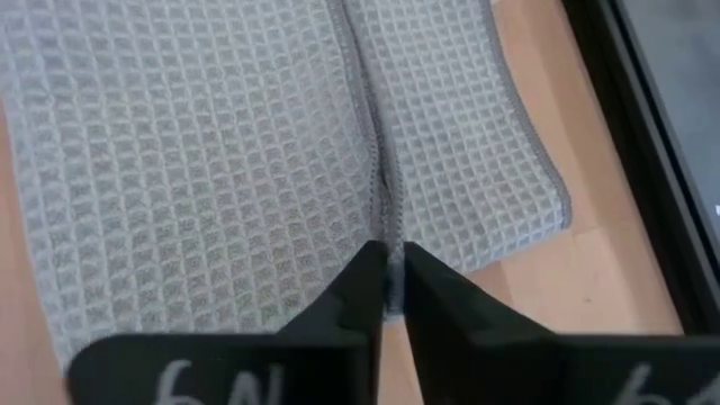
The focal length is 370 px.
Distance of the spot at pixel (200,192) from camera < 0.23 m? Answer yes or no.
yes
Distance of the spot at pixel (160,236) from the lens, in m?
0.129 m
depth of the spot at pixel (291,26)
Answer in m.
0.164 m
Determine whether the spot at pixel (429,205) is located at a distance greater than 0.3 m from the camera. Answer yes or no.
no
Estimate the true distance between the spot at pixel (160,236) and the spot at pixel (230,146). Answer in m.
0.043 m
